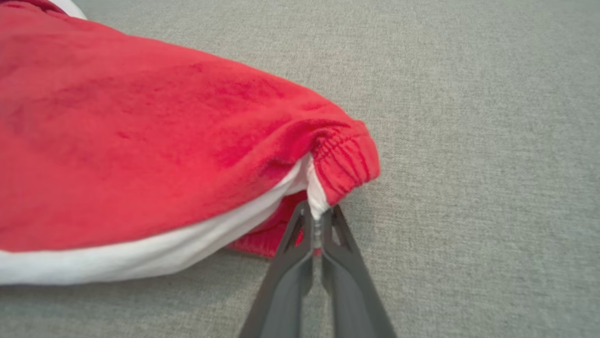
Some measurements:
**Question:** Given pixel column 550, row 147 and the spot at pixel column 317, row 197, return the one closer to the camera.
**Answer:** spot at pixel column 317, row 197

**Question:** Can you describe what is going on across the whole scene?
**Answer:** A red piece of clothing with a white stripe lies on a grey textured surface. A dark gripper reaches in from the bottom edge, with its tips at the gathered end of the fabric.

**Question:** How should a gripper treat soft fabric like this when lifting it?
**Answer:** Pinch firmly, lift slowly

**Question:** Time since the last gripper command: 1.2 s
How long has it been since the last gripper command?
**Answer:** It has been 1.2 s since the last gripper command.

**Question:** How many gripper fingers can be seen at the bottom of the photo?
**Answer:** Two

